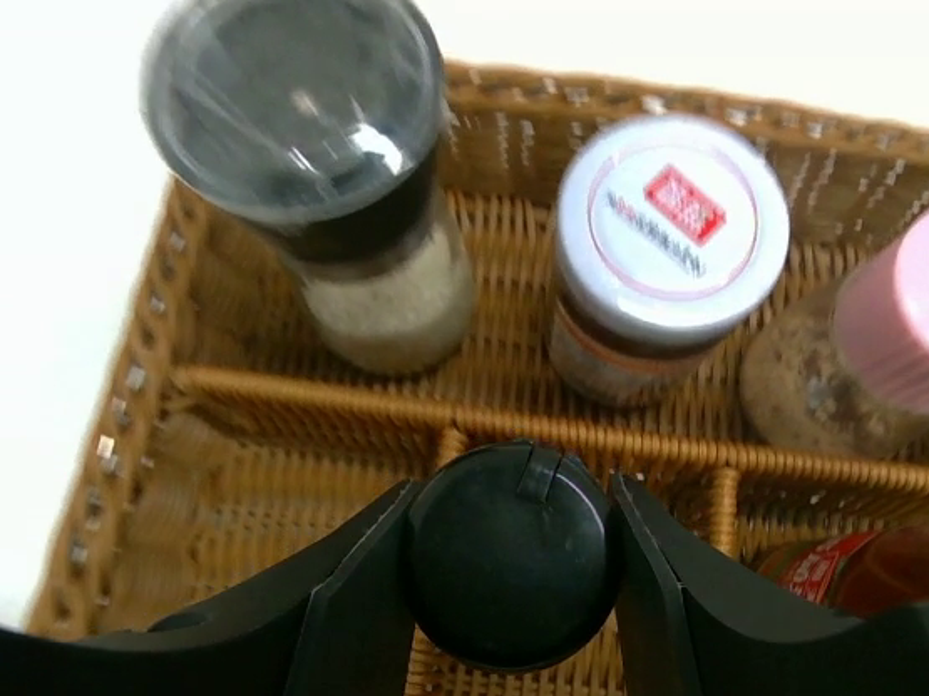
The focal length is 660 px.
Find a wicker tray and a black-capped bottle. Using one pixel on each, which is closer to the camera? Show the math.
Wicker tray: pixel (144, 337), depth ≈ 20.3 cm
Black-capped bottle: pixel (511, 578), depth ≈ 11.3 cm
Compare the depths: 11.3 < 20.3
Closer to the camera: black-capped bottle
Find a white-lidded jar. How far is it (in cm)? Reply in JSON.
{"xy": [670, 209], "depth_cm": 17.1}
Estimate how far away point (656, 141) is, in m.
0.175
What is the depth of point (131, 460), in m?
0.193
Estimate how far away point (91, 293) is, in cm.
27.0
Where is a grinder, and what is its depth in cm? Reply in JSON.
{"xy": [302, 116], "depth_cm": 13.4}
